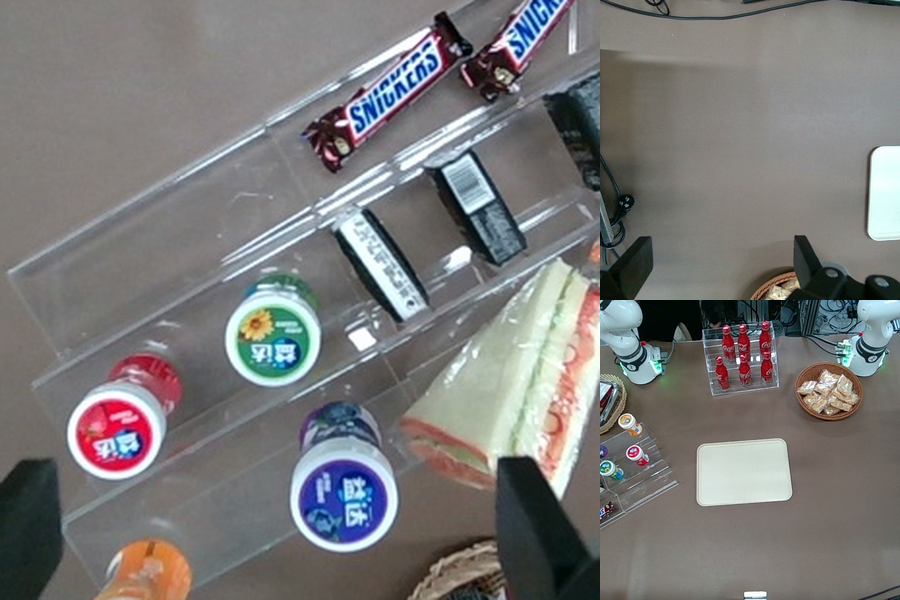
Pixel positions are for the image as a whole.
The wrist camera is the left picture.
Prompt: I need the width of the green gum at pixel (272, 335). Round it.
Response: Probably around 6 centimeters.

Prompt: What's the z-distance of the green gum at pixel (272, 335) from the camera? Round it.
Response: About 44 centimeters.

